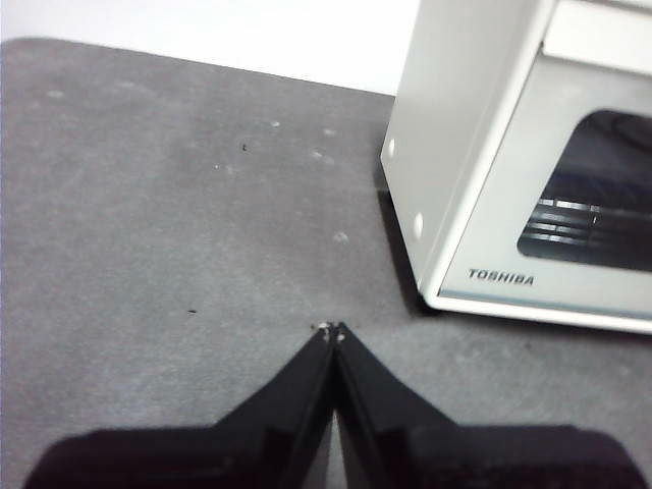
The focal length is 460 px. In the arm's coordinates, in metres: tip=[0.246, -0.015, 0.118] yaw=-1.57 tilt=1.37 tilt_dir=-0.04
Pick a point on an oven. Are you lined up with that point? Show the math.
Oven: pixel (489, 164)
Where the gripper would land if lowered vertically: below the picture
Offset right in the picture ≈ 0.073 m
Offset up in the picture ≈ 0.123 m
Picture right, in the arm's axes = (cos(yaw), sin(yaw)) = (cos(-1.57), sin(-1.57)) = (0.001, -1.000)
Picture up, in the arm's axes = (-sin(yaw), cos(yaw)) = (1.000, 0.001)
Move = offset right · picture right + offset up · picture up = 0.073 · (0.001, -1.000) + 0.123 · (1.000, 0.001) = (0.123, -0.073) m
Goal = tip + move = (0.246, -0.015) + (0.123, -0.073) = (0.369, -0.088) m
Distance to move = √(0.123² + (-0.073)²) = 0.143 m
Lined up (within 0.02 m)? 0.143 ≥ 0.02, so no
